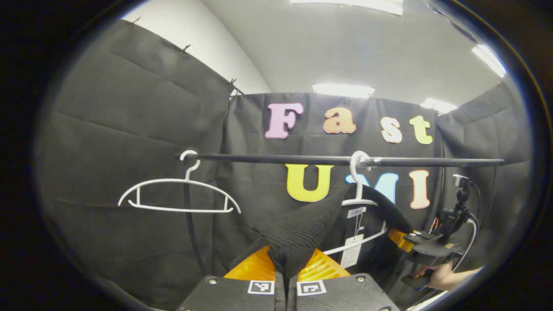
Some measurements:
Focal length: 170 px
dist the black rail near (317, 160) to the surface at (242, 122) (m): 1.097
dist the surface at (349, 162) to the surface at (324, 272) (m): 0.221
dist the surface at (326, 149) to the surface at (318, 270) (m): 1.045
dist the surface at (216, 141) to the surface at (296, 260) (m): 1.226
the surface at (242, 122) z-depth (m): 1.279
